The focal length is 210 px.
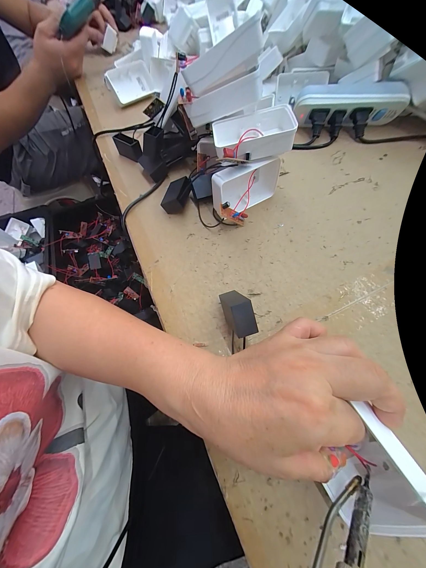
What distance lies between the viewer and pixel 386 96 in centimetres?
32.0

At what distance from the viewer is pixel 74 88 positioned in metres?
0.546

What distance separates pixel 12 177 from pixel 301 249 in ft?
3.389

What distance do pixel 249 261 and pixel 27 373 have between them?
229 millimetres

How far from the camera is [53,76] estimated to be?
52.9cm

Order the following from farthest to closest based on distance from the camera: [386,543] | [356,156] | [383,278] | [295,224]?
1. [356,156]
2. [295,224]
3. [383,278]
4. [386,543]

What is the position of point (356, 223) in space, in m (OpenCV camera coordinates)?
(0.185, -0.078, 0.269)

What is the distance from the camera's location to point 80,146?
0.740 meters

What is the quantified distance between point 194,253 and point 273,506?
0.771 feet

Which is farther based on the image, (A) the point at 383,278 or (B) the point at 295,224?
(B) the point at 295,224

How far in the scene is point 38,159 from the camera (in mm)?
727

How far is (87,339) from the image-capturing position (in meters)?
0.174

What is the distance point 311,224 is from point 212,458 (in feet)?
0.890

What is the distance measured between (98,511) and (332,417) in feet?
0.922

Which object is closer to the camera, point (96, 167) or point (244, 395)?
point (244, 395)

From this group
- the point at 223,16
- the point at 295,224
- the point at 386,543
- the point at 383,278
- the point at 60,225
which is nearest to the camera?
the point at 386,543

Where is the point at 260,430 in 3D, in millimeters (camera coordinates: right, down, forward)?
(26, 79, 112)

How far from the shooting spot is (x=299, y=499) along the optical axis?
0.149 meters

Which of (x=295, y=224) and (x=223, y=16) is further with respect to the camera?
(x=223, y=16)

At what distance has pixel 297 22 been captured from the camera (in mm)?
361

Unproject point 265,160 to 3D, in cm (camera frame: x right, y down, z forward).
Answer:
(6.3, -14.7, 24.9)

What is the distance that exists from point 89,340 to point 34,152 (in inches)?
35.01

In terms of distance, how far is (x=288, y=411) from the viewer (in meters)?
0.109
